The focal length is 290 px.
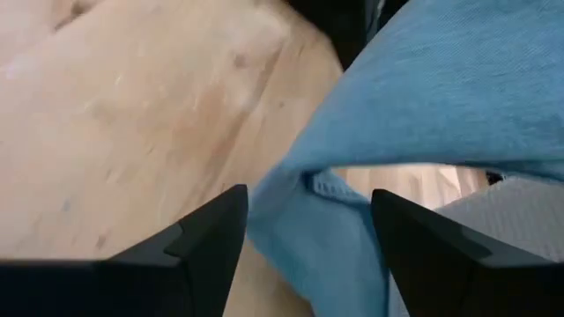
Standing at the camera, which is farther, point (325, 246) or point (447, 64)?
point (325, 246)

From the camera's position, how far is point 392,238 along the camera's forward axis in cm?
9.0

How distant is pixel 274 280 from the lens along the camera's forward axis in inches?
6.48

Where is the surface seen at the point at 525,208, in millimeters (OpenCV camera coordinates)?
(137, 29, 159)

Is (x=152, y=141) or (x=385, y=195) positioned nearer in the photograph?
(x=385, y=195)

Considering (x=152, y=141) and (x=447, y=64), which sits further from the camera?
(x=152, y=141)

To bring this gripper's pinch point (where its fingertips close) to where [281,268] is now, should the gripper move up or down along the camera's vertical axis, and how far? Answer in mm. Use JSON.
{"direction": "down", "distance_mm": 46}

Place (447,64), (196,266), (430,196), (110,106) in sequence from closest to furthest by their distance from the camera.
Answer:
(196,266)
(447,64)
(110,106)
(430,196)

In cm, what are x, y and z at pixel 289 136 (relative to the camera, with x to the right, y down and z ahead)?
(0.6, -1.6, 22.8)

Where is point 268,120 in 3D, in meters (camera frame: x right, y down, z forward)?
(-0.011, -0.029, 0.224)

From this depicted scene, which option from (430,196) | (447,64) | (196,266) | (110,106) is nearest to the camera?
(196,266)

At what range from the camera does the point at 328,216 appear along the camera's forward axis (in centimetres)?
19.8

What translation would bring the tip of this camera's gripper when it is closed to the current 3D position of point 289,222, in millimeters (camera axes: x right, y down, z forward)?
(-6, 23, 71)

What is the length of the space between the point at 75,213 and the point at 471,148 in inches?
6.27

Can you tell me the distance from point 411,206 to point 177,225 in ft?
0.23

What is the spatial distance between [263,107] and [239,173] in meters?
0.07

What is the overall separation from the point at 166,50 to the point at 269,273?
0.540 feet

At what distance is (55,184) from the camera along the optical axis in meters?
0.13

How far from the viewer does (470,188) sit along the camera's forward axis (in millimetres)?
365

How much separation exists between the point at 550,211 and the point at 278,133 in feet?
0.55

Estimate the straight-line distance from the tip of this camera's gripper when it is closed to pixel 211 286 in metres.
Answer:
0.05

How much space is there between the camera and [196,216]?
0.08m

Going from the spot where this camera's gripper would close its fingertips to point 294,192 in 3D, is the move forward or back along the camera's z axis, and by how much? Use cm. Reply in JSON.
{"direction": "forward", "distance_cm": 8.2}

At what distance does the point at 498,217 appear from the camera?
0.17 meters

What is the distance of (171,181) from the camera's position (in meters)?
0.16

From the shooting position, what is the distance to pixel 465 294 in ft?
0.20

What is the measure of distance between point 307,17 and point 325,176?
0.22 metres
